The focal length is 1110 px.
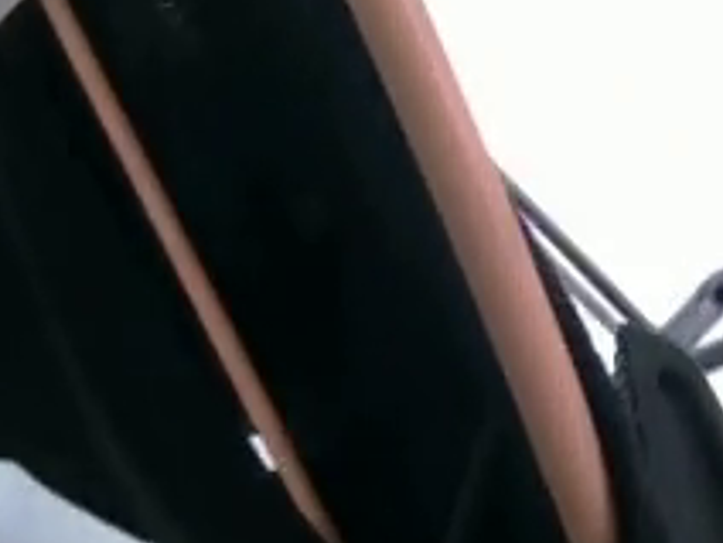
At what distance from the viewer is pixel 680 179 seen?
1170mm

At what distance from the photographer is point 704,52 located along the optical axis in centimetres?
121.5

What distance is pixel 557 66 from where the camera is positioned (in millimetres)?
1178

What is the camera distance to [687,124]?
1188 mm

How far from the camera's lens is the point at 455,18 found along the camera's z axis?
3.856 ft

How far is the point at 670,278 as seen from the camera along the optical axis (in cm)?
113.8
